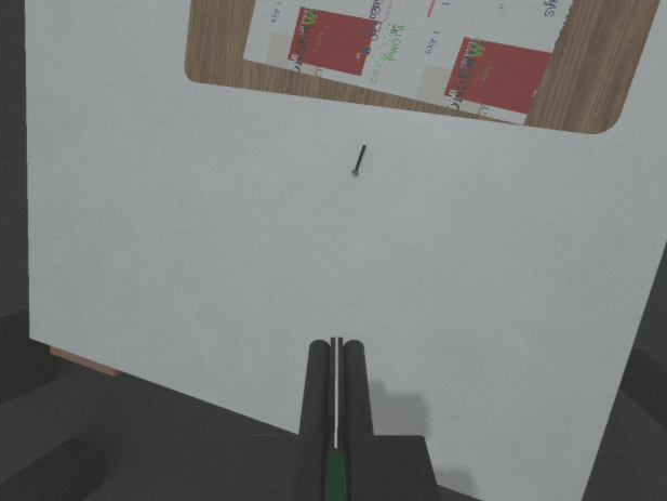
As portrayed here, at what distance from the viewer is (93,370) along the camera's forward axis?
4.684 ft

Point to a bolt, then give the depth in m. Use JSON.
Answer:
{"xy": [360, 158], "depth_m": 0.309}

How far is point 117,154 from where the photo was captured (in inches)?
15.77

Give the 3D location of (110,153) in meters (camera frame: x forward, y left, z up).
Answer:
(0.403, 0.295, 0.129)

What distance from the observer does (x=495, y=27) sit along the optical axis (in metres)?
0.266

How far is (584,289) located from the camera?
10.61 inches

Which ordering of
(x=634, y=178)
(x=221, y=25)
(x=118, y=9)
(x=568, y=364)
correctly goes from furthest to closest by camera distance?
(x=118, y=9)
(x=221, y=25)
(x=568, y=364)
(x=634, y=178)

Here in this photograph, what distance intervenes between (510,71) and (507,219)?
0.430 ft

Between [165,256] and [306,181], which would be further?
[165,256]

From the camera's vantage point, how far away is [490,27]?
26.7cm

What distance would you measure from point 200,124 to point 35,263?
36.0cm

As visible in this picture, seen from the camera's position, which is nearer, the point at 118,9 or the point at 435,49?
the point at 435,49

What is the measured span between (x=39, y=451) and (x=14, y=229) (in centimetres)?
117.2

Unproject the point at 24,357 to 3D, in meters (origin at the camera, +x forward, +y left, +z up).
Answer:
(1.361, 1.376, -0.477)

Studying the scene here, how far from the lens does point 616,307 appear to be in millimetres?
264

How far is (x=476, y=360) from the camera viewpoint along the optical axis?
11.93 inches

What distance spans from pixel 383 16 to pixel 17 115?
186.0 cm

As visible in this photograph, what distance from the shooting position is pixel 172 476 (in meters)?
1.365
